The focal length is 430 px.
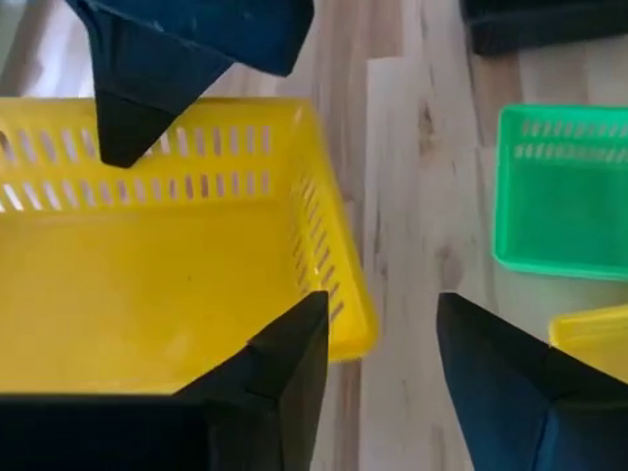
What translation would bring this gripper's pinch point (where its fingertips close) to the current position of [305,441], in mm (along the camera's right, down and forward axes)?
(-22, 17, -32)

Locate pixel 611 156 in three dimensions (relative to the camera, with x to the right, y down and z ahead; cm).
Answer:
(21.8, -5.8, 29.0)

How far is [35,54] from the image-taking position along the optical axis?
510 mm

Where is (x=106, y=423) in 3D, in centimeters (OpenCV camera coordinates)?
(-1.7, 1.5, 3.5)

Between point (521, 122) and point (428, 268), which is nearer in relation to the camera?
point (521, 122)

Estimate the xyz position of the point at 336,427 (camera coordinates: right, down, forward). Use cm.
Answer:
(1.6, 13.4, 29.4)

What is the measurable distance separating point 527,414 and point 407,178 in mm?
295

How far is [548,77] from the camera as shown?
34.0cm

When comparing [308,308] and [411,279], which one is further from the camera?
[411,279]

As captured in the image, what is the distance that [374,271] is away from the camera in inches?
12.75

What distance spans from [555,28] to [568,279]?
20.6cm

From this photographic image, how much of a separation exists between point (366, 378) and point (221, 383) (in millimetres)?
256

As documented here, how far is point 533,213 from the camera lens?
0.30 m

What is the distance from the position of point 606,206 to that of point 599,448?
30.6 cm

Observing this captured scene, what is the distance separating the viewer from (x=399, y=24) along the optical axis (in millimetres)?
400

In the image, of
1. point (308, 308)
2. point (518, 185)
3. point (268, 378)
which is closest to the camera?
point (268, 378)

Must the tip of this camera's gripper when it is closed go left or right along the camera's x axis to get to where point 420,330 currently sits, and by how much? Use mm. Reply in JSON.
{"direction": "right", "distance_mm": 57}

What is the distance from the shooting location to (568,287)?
0.28m

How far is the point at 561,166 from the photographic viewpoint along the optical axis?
0.31 meters

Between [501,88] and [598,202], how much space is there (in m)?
0.13

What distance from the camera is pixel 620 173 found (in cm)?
29.4

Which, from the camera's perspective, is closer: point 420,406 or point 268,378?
point 268,378

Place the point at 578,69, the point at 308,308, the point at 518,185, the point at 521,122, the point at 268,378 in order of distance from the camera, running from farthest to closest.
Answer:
the point at 578,69 → the point at 518,185 → the point at 521,122 → the point at 308,308 → the point at 268,378

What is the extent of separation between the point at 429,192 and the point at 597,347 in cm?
16.0

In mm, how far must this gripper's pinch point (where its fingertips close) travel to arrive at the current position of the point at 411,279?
214

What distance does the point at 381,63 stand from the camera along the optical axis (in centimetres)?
39.0

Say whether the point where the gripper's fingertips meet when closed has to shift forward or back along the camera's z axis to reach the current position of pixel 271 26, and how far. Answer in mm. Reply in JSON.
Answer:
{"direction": "forward", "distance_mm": 28}
